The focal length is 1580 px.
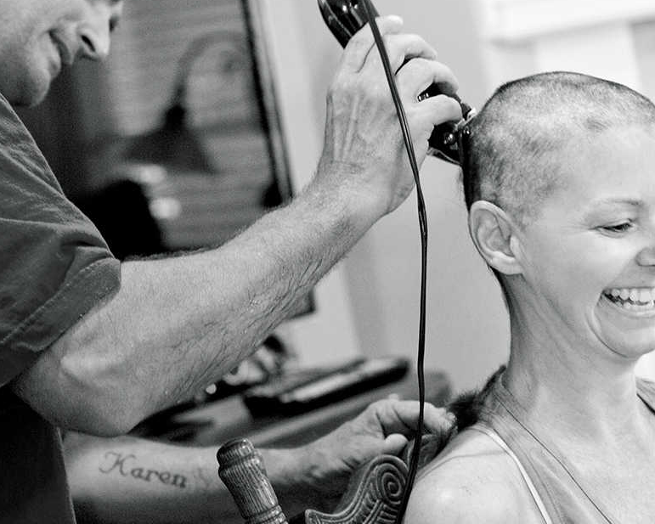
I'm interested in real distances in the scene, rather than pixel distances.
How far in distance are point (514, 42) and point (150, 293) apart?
1794 mm

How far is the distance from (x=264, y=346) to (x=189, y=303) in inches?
61.8

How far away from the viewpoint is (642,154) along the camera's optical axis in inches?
54.2

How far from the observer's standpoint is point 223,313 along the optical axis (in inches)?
45.9

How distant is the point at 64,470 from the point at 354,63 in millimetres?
419

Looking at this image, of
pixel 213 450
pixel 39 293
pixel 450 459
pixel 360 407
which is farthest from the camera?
pixel 360 407

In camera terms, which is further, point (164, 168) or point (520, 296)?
point (164, 168)

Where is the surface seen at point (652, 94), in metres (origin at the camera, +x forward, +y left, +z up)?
(2.93, -0.61, 0.31)

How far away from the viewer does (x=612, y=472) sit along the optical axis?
1.39 m

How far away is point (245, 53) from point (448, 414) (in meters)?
1.36

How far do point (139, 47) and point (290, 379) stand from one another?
23.5 inches

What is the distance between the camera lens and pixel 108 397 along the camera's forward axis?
3.70 feet

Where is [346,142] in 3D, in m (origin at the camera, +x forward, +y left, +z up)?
(1.24, -0.01, 0.09)

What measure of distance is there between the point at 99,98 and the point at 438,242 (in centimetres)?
72

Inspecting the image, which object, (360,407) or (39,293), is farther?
(360,407)

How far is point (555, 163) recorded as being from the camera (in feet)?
4.54

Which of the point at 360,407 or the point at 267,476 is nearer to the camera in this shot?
the point at 267,476

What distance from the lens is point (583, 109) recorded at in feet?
4.58

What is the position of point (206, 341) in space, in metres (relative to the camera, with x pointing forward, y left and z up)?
(1.16, 0.09, -0.06)

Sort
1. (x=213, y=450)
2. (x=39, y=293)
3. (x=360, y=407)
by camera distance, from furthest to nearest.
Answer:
(x=360, y=407) > (x=213, y=450) > (x=39, y=293)

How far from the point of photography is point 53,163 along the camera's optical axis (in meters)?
2.49

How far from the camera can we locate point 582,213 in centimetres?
138

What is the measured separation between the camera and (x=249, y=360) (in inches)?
107
